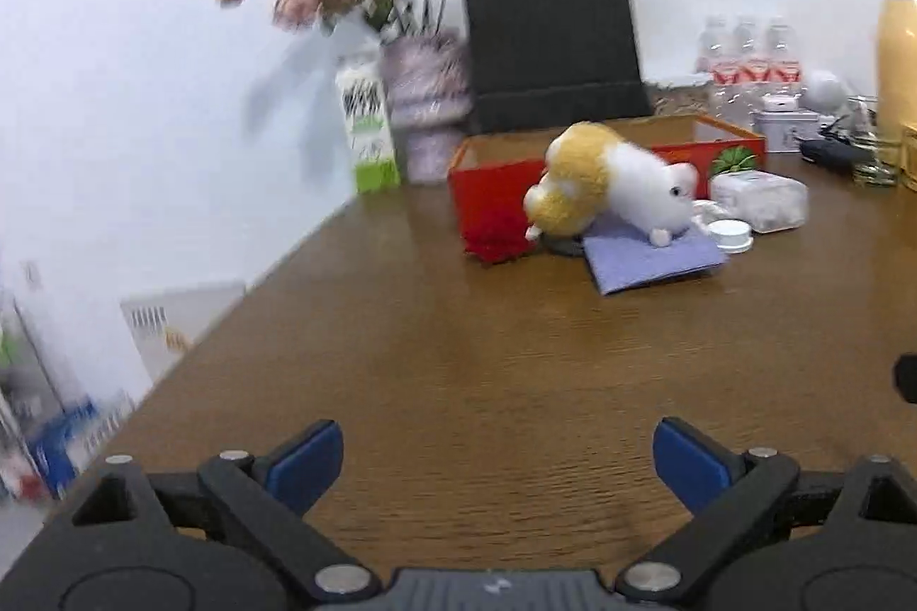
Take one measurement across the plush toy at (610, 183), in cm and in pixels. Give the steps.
Physical span ≈ 12.2 cm
Edges: (540, 180), (694, 187)
Apparent span = √((694 − 540)² + (187 − 180)²) = 154 px
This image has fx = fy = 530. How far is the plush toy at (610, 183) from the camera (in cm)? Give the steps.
Depth = focal length × physical span / apparent span = 530 × 12.2 / 154 = 42.0 cm
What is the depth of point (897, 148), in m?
0.506
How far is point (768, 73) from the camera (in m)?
0.759
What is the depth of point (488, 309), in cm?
38.1
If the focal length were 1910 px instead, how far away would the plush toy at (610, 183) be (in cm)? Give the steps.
Depth = focal length × physical span / apparent span = 1910 × 12.2 / 154 = 151.3 cm
